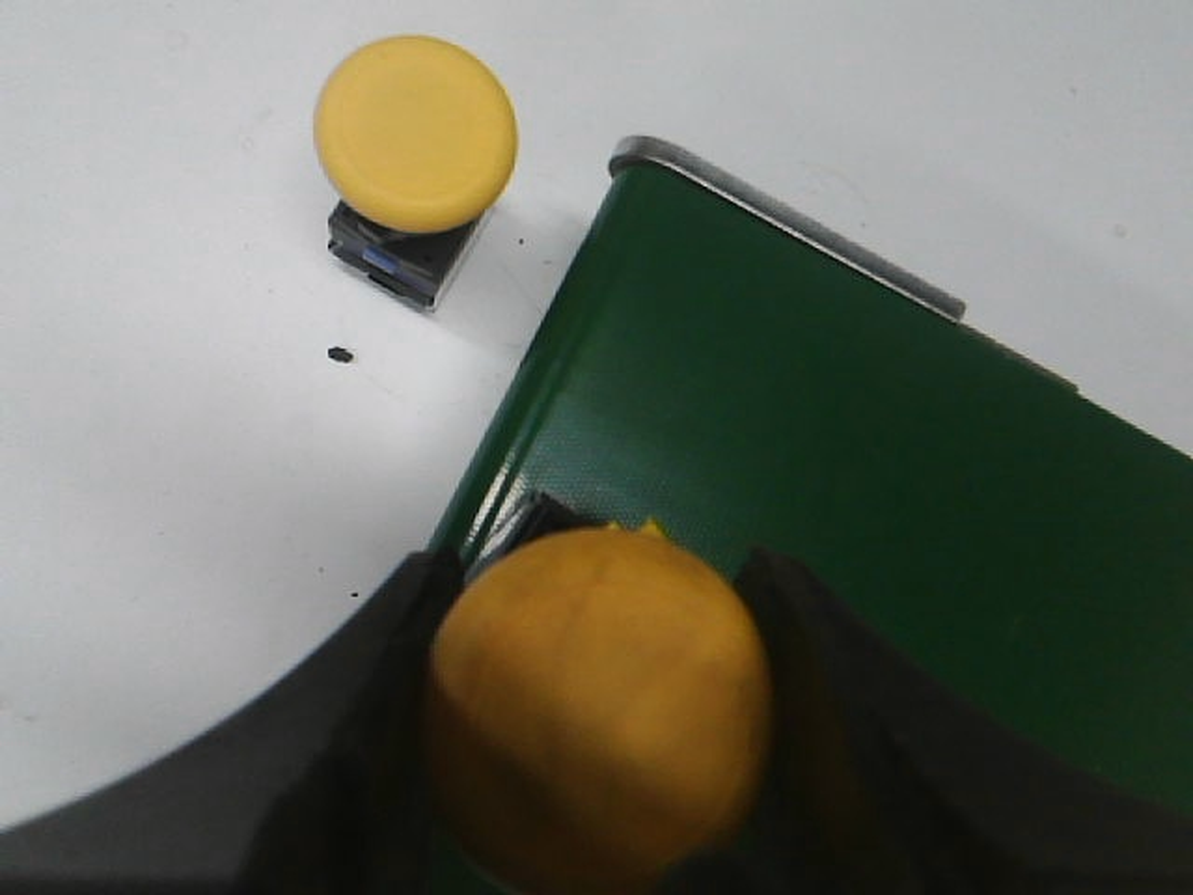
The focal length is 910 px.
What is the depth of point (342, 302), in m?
0.243
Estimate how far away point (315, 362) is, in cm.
24.0
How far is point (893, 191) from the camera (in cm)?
27.8
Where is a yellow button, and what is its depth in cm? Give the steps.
Pixel: (416, 131)
Edges: (315, 134), (515, 134)
Size in pixels = 515 - 315 = 200 px
Actual size ≈ 3.7 cm
Distance = focal length * actual size / size in pixels = 910 * 3.7 / 200 = 16.8 cm
